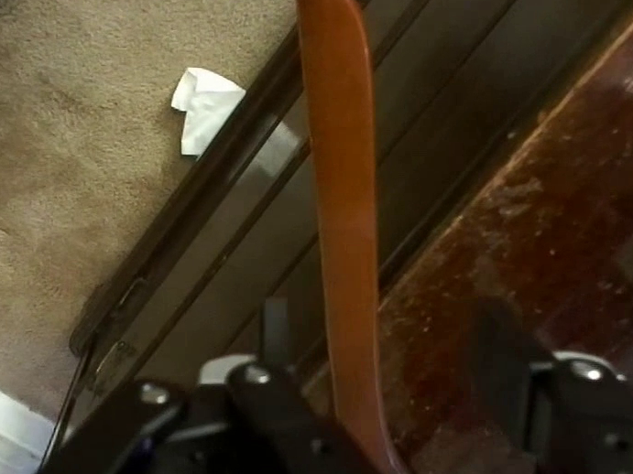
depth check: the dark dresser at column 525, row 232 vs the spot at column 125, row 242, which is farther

The spot at column 125, row 242

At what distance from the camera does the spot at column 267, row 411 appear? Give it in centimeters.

11.0cm

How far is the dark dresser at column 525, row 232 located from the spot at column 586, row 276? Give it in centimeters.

3.3cm

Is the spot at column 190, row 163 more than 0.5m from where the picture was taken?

Yes

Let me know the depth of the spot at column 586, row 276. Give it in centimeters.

26.3cm

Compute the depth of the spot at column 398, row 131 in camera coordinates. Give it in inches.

15.4in

